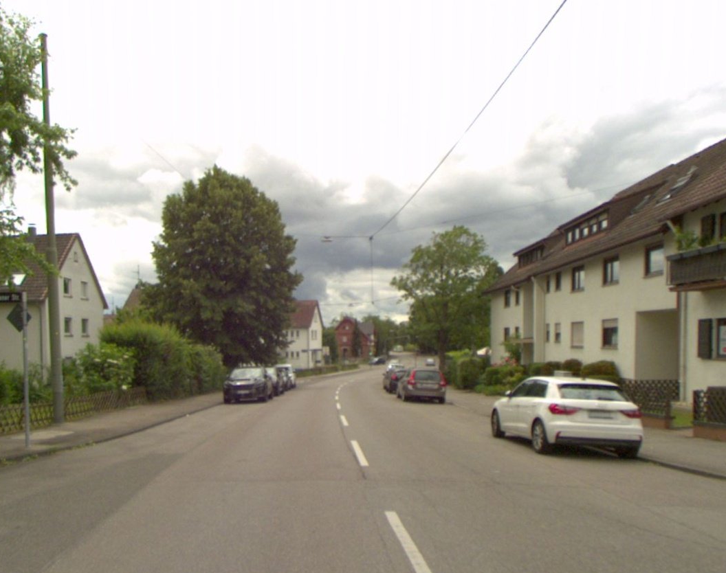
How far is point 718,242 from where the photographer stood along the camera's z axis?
19.7m

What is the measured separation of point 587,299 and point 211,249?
23.8m

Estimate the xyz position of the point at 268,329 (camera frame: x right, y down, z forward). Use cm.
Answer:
(-686, 304, 4296)

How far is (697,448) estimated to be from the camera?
11.0 metres

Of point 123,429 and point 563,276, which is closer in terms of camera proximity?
point 123,429

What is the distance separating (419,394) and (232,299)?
2086 cm

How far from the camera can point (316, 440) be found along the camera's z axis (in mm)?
10188

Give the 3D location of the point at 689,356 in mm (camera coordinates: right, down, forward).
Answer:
(10713, 2494, 22473)

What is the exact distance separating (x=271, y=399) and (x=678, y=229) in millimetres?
17400

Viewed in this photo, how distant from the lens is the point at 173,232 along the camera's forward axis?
4356 centimetres

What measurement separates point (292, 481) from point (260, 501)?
1.28 m

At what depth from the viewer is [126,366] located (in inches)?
843

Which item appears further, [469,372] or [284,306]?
[284,306]

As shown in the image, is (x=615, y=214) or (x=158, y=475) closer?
(x=158, y=475)

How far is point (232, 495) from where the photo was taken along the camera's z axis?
7.73 meters

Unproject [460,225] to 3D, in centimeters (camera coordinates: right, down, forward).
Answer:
(727, -463, 5277)

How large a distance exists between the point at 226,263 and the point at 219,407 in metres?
25.9

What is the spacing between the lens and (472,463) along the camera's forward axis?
8.58 meters

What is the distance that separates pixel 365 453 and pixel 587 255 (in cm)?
2516

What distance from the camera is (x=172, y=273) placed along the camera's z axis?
43.2 metres

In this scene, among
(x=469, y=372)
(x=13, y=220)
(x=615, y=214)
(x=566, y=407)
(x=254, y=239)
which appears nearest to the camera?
(x=566, y=407)

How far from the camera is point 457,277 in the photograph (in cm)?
5147

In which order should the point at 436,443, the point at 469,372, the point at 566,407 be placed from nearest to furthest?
the point at 436,443
the point at 566,407
the point at 469,372
